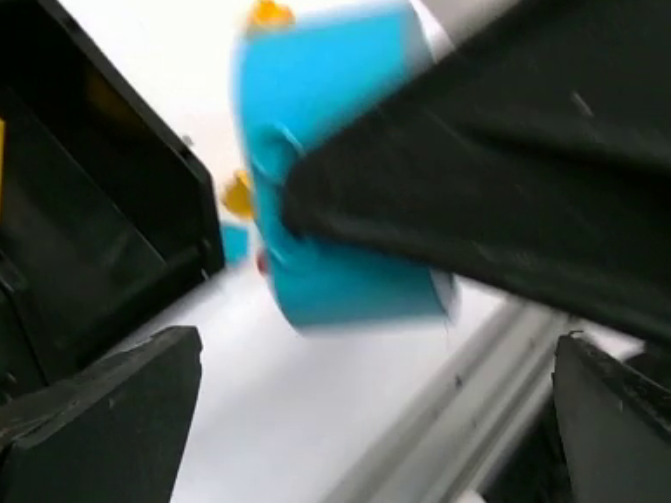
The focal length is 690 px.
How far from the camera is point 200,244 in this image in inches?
15.26

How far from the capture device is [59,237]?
394mm

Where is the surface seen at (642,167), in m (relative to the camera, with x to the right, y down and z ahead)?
(0.042, -0.012, 0.091)

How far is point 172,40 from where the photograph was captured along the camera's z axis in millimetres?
508

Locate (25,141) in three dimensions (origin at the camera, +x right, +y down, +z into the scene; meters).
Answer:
(-0.178, -0.063, 0.411)

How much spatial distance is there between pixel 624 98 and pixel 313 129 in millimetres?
53

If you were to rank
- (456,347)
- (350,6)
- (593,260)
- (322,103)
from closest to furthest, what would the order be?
(593,260)
(322,103)
(456,347)
(350,6)

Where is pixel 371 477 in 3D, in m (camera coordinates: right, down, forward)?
(0.023, 0.144, 0.429)

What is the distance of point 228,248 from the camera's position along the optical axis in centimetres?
42.0

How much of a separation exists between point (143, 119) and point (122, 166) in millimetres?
42

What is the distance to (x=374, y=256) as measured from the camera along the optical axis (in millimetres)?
124

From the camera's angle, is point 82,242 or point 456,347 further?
point 456,347

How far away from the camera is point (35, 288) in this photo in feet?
1.23

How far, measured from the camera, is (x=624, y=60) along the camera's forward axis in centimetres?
9.3

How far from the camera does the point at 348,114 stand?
112 mm

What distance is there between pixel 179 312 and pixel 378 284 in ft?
0.99

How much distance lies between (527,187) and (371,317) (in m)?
0.05

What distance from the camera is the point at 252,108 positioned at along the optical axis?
126 millimetres

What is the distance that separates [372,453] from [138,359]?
1.082 ft

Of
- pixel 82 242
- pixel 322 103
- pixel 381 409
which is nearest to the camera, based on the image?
pixel 322 103

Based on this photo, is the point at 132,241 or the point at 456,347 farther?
the point at 456,347

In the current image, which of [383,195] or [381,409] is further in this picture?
[381,409]

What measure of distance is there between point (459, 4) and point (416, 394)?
0.46 m
